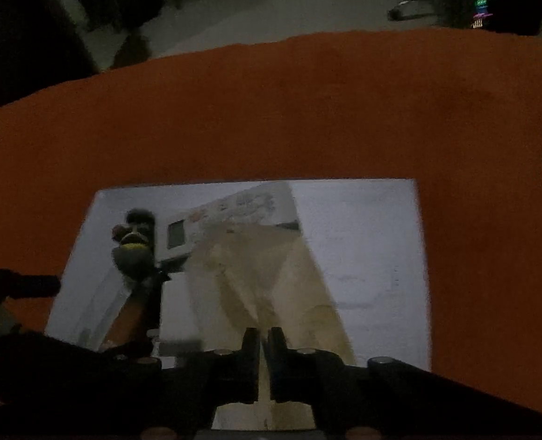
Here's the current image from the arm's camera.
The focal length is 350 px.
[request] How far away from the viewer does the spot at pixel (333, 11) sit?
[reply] 2.279 metres
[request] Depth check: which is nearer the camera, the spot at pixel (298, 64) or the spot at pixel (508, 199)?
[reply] The spot at pixel (508, 199)
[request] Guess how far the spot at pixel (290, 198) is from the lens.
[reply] 0.331 metres
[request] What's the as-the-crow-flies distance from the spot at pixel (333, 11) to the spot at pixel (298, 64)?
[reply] 2.240 metres
